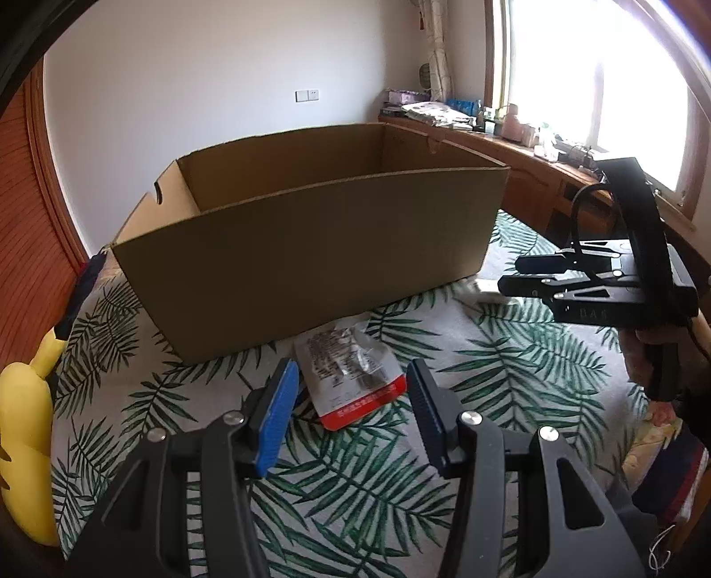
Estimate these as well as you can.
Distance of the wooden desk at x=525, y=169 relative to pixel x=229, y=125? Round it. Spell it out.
Seventy inches.
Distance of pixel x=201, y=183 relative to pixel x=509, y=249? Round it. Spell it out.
Sixteen inches.
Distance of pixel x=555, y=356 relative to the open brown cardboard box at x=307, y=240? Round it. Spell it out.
Nine inches.
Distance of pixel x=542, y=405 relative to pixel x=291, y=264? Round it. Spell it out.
Eight inches.
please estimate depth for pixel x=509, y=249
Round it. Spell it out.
Twelve inches.
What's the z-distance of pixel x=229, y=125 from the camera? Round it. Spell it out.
Fifty-seven inches.
